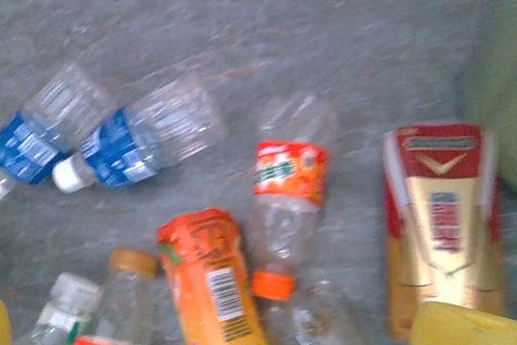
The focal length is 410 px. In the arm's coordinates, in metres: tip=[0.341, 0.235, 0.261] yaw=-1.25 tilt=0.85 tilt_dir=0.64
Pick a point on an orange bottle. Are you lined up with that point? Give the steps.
Orange bottle: at (218, 311)
Going straight down, the gripper lands at: (312, 312)
Gap right in the image ≈ -0.060 m
Gap up in the image ≈ 0.001 m
Image right, in the arm's axes = (cos(yaw), sin(yaw)) = (cos(-1.25), sin(-1.25)) = (0.315, -0.949)
Image up, in the arm's axes = (-sin(yaw), cos(yaw)) = (0.949, 0.315)
Move = gap right · image right + gap up · image up = -0.060 · (0.315, -0.949) + 0.001 · (0.949, 0.315) = (-0.018, 0.057) m
New position = tip + move = (0.341, 0.235) + (-0.018, 0.057) = (0.323, 0.292) m
Length of the move = √((-0.018)² + 0.057²) = 0.060 m
Lined up (within 0.02 m)? 0.060 ≥ 0.02, so no
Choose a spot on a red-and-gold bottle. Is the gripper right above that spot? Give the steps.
Red-and-gold bottle: at (442, 222)
Going straight down, the gripper lands at: (312, 312)
Gap right in the image ≈ 0.084 m
Gap up in the image ≈ 0.051 m
Image right, in the arm's axes = (cos(yaw), sin(yaw)) = (cos(-1.25), sin(-1.25)) = (0.315, -0.949)
Image up, in the arm's axes = (-sin(yaw), cos(yaw)) = (0.949, 0.315)
Move = gap right · image right + gap up · image up = 0.084 · (0.315, -0.949) + 0.051 · (0.949, 0.315) = (0.075, -0.064) m
New position = tip + move = (0.341, 0.235) + (0.075, -0.064) = (0.416, 0.171) m
Length of the move = √(0.075² + (-0.064)²) = 0.099 m
Lined up (within 0.02 m)? 0.099 ≥ 0.02, so no
